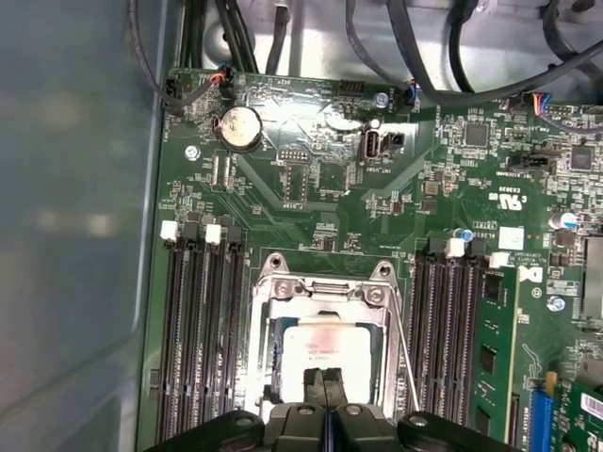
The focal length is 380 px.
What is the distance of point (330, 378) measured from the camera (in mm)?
148

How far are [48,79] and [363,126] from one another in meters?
0.137

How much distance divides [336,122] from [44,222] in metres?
0.137

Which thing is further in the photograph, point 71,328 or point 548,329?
point 548,329

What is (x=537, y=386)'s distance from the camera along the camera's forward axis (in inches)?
7.64

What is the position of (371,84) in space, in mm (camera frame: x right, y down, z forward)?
(37, -76, 194)

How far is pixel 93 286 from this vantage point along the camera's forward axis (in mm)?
138

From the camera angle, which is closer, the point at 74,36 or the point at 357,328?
the point at 74,36

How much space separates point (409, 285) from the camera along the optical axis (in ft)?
0.629

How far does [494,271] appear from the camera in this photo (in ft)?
0.583

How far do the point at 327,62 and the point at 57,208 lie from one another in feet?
0.513

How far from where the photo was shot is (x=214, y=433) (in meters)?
0.094

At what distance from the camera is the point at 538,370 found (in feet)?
0.638

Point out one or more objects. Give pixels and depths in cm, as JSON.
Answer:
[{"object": "cpu", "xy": [325, 346], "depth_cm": 18.2}, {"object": "motherboard", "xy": [311, 188], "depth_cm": 19.2}, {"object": "case wall", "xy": [76, 236], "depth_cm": 12.4}]

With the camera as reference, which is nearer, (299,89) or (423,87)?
(423,87)

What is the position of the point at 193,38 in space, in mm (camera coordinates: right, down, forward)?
(-59, -107, 205)

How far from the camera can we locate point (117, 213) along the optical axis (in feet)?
0.502
